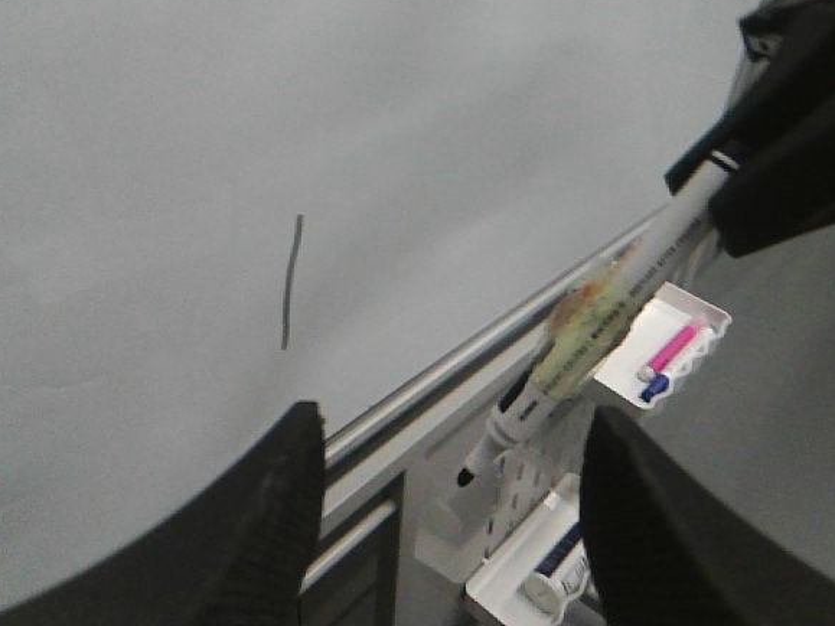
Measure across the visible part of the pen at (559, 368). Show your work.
Physical span: about 12.8 cm
Opposite edges: (463, 485), (732, 160)
Apparent span = sqrt((732 - 463)^2 + (485 - 160)^2) = 422 px
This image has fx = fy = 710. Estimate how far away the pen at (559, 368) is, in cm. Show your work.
Distance from the camera = focal length * physical span / apparent span = 710 * 12.8 / 422 = 21.5 cm
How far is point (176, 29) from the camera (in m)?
0.217
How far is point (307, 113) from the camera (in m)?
0.271
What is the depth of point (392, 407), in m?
0.406
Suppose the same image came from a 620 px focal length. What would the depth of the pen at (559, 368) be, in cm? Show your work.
Distance from the camera = focal length * physical span / apparent span = 620 * 12.8 / 422 = 18.8 cm
